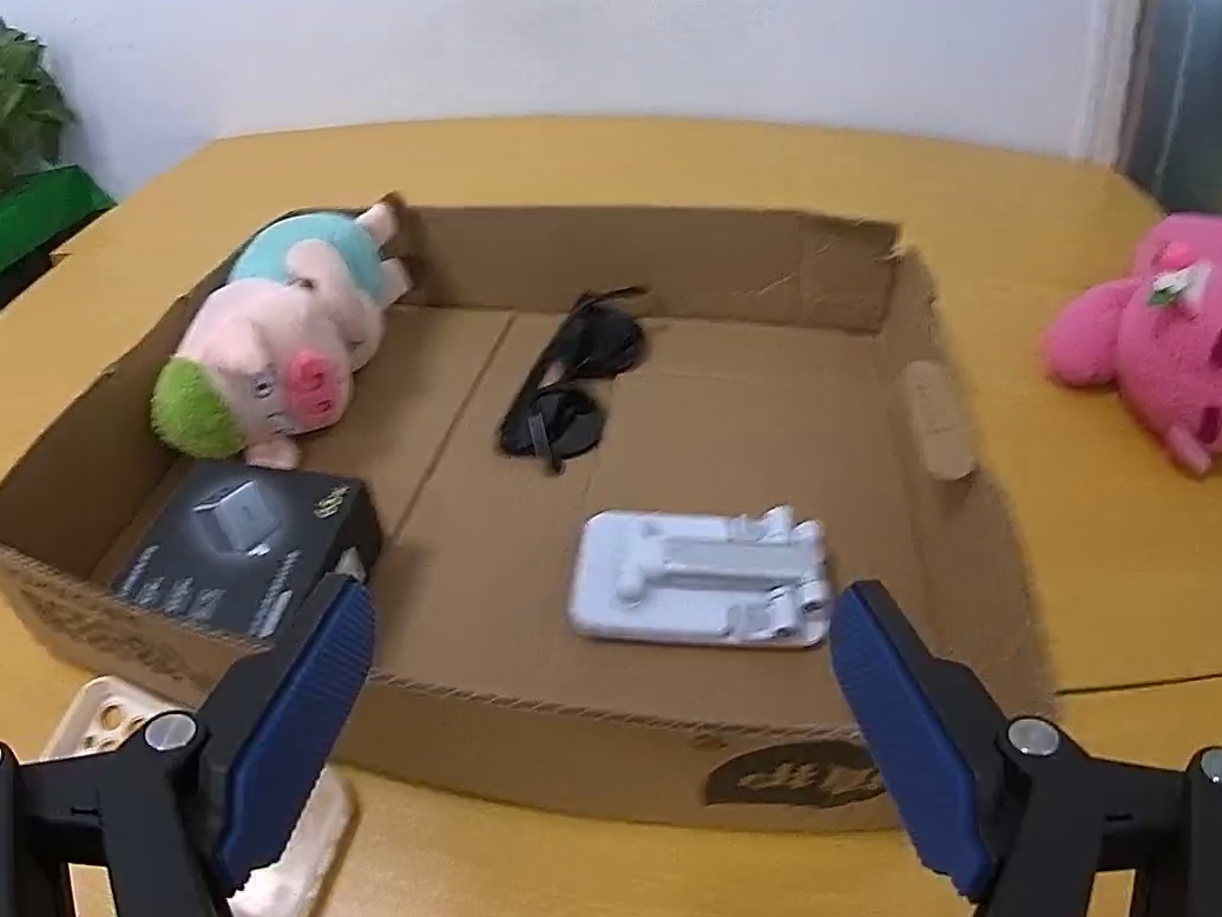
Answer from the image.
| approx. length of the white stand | 105 millimetres |
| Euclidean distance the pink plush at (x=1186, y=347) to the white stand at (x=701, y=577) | 318 millimetres |
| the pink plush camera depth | 323 millimetres |
